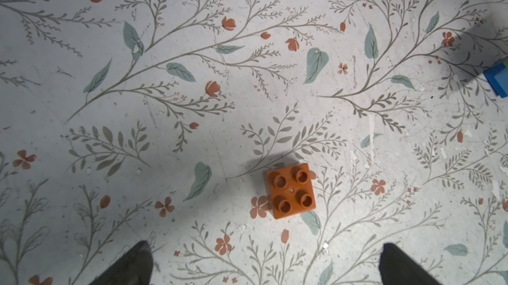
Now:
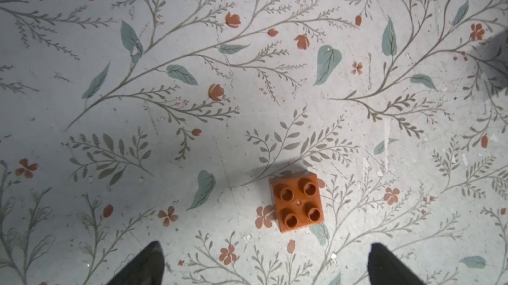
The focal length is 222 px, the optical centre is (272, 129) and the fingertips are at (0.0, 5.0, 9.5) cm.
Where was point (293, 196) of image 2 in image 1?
[286, 183]
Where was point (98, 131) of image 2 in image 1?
[98, 124]
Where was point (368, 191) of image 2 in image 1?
[356, 182]
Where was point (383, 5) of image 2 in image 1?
[365, 14]
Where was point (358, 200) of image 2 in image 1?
[347, 191]
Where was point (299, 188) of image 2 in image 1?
[292, 176]
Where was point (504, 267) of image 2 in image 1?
[484, 255]
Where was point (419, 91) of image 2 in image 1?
[399, 90]
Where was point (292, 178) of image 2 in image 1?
[285, 168]
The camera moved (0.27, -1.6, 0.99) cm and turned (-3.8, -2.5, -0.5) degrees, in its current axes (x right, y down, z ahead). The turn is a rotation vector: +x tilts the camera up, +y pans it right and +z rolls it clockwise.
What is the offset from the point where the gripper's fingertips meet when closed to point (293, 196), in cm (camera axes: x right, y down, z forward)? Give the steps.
Same point in image 1: (286, 183)
Lens distortion: small
With the camera's turn undone = (286, 183) rotated by (3.8, 2.5, 0.5) degrees = (295, 168)
Shift in y = 168 - 196 = -28 px
Pixels from centre = 168 - 129 = 39 px
Depth = (focal length * move down - pixels from centre * move ahead) / shift = (222 * (-1.6) - 39 * 0.99) / (-28) = (-355.2 - 38.61) / (-28) = -393.81 / (-28) = 14.1 cm
Right of the camera: about 1.3 cm
Down from the camera: about 4.0 cm
Offset = (right, down, depth) - fingertips = (1.3, 4.0, 14.1) - (0.0, 5.0, 9.5) = (1.3, -1.0, 4.6) cm
Between the fingers? no
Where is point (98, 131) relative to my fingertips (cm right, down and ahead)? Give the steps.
Same point in image 1: (98, 124)
Lens distortion: small
With the camera's turn undone = (98, 124) rotated by (3.8, 2.5, 0.5) degrees = (113, 108)
Shift in y = 108 - 131 = -23 px
Pixels from centre = 108 - 129 = -21 px
Depth = (focal length * move down - pixels from centre * move ahead) / shift = (222 * (-1.6) - (-21) * 0.99) / (-23) = (-355.2 - (-20.79)) / (-23) = -334.41 / (-23) = 14.5 cm
Right of the camera = (x - centre x) * depth / focal length = (98 - 272) * 14.5 / 222 = -11.4 cm
Down from the camera = (y - centre y) * depth / focal length = (131 - 129) * 14.5 / 222 = 0.1 cm
Offset = (right, down, depth) - fingertips = (-11.4, 0.1, 14.5) - (0.0, 5.0, 9.5) = (-11.4, -4.9, 5.0) cm
Between the fingers? no
